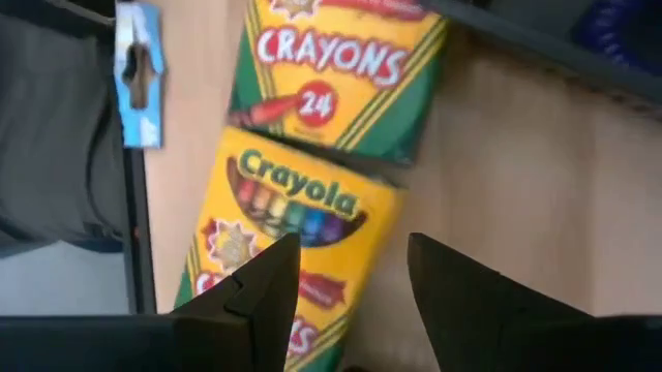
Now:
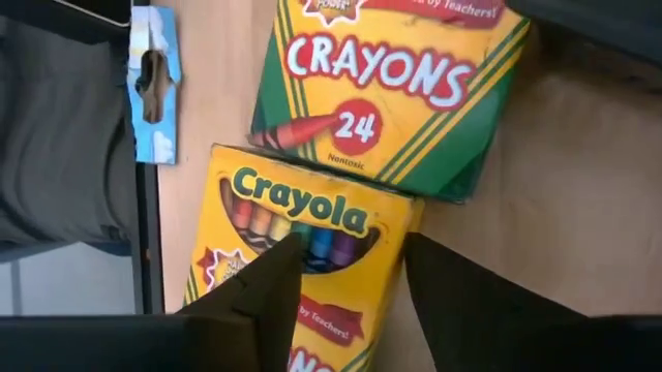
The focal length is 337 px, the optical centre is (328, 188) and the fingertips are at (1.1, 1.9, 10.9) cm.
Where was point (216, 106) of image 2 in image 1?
[197, 93]
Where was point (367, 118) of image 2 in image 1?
[325, 96]
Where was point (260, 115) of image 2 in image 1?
[235, 97]
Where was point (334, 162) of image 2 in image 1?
[299, 134]
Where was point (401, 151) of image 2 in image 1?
[353, 123]
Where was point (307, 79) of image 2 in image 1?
[275, 65]
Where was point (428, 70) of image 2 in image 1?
[372, 56]
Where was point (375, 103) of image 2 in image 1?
[331, 84]
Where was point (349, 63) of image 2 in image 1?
[309, 51]
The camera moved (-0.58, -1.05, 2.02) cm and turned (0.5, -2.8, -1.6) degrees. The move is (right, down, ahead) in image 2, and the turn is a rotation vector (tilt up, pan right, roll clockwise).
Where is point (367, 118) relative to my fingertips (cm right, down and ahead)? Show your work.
Match in image 1: (325, 96)
Lens distortion: small
With the camera's turn undone = (325, 96) rotated by (-0.5, 2.8, 1.6) degrees = (344, 99)
Disparity in x = 344 − 367 = -23 px
Pixels from centre = 344 − 328 = 16 px
Depth = (focal length × move right − pixels from centre × move ahead) ÷ disparity = (337 × (-0.58) − 16 × 2.02) ÷ (-23) = (-195.46 − 32.32) ÷ (-23) = -227.78 ÷ (-23) = 9.9 cm
Right of the camera = (x − centre x) × depth ÷ focal length = (367 − 328) × 9.9 ÷ 337 = 1.1 cm
Down from the camera = (y − centre y) × depth ÷ focal length = (118 − 188) × 9.9 ÷ 337 = -2.1 cm
From the fingertips = (right, down, depth) − fingertips = (1.1, -2.1, 9.9) − (1.1, 1.9, 10.9) = (0.0, -4.0, -1.0) cm
Would closing now pinch that exact spot? no
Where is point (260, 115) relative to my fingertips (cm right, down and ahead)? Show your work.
Match in image 1: (235, 97)
Lens distortion: small
With the camera's turn undone = (235, 97) rotated by (-0.5, 2.8, 1.6) degrees = (255, 99)
Disparity in y = 99 − 115 = -16 px
Pixels from centre = 99 − 188 = -89 px
Depth = (focal length × move down − pixels from centre × move ahead) ÷ disparity = (337 × (-1.05) − (-89) × 2.02) ÷ (-16) = (-353.85 − (-179.78)) ÷ (-16) = -174.07 ÷ (-16) = 10.9 cm
Right of the camera = (x − centre x) × depth ÷ focal length = (260 − 328) × 10.9 ÷ 337 = -2.2 cm
Down from the camera = (y − centre y) × depth ÷ focal length = (115 − 188) × 10.9 ÷ 337 = -2.4 cm
From the fingertips = (right, down, depth) − fingertips = (-2.2, -2.4, 10.9) − (1.1, 1.9, 10.9) = (-3.3, -4.3, 0.0) cm
Would closing now pinch that exact spot? no
